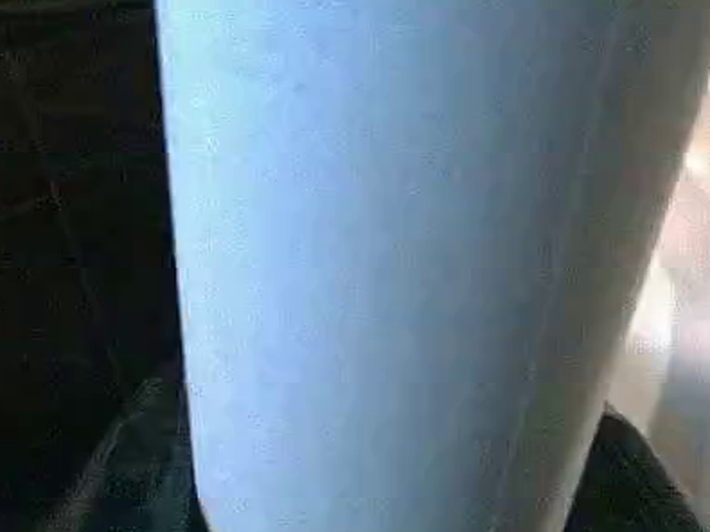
1. Distance between the leg at [434, 256] and the spot at pixel [284, 525] please
I need it in millimetres.
roughly 30 mm
2. What's the depth to the leg at [434, 256]? I need it in millimetres.
roughly 50 mm
3. Estimate the camera's range to the spot at pixel [475, 195]. I need it in millimetres.
roughly 48 mm
4. What's the distance to the spot at pixel [408, 520] from the camera position? I need it in millimetres.
roughly 60 mm
5. What's the distance to the spot at pixel [500, 426] from the camera position? I need it in millimetres.
roughly 57 mm
